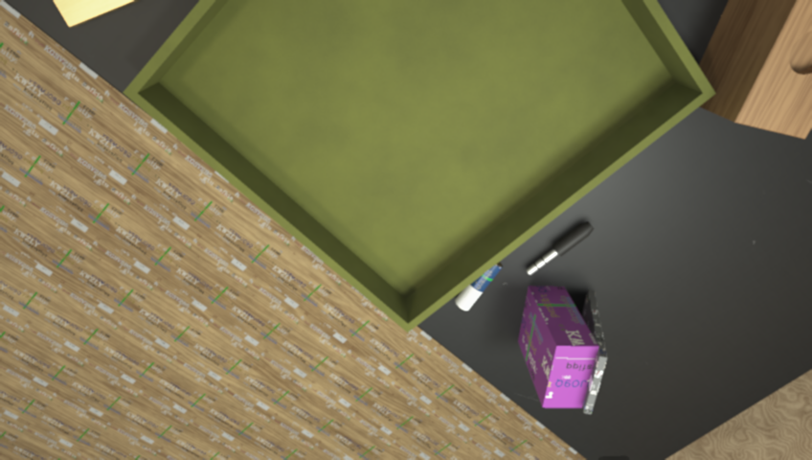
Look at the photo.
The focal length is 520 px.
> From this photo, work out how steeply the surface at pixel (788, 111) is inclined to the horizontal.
0°
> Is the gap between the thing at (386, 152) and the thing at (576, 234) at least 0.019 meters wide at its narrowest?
yes
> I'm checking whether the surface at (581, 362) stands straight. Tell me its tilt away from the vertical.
90°
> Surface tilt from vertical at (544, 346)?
0°
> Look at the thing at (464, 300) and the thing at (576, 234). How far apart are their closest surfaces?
0.022 meters
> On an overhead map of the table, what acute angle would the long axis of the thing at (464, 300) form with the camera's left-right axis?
58°
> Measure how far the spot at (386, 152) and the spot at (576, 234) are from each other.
0.166 meters
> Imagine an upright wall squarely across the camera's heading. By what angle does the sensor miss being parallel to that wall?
63°
